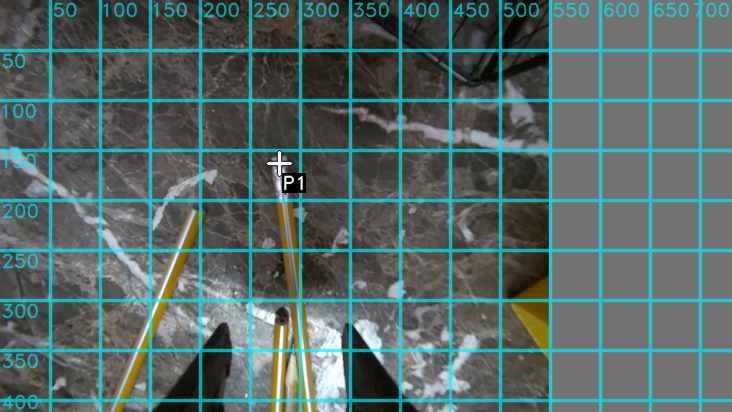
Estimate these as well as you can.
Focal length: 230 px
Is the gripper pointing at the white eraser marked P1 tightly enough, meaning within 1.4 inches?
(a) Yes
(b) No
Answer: b
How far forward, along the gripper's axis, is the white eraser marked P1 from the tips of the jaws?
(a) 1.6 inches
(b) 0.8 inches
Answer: a
